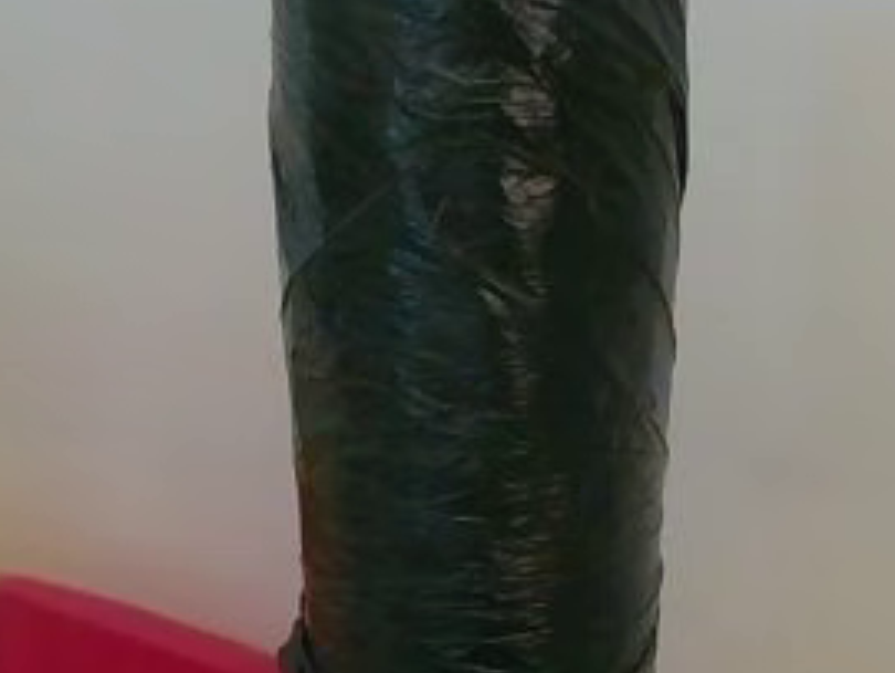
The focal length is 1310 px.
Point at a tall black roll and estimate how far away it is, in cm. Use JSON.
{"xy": [475, 121], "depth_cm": 11.6}
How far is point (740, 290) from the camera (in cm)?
38.3
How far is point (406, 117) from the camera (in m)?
0.117
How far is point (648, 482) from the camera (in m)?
0.143
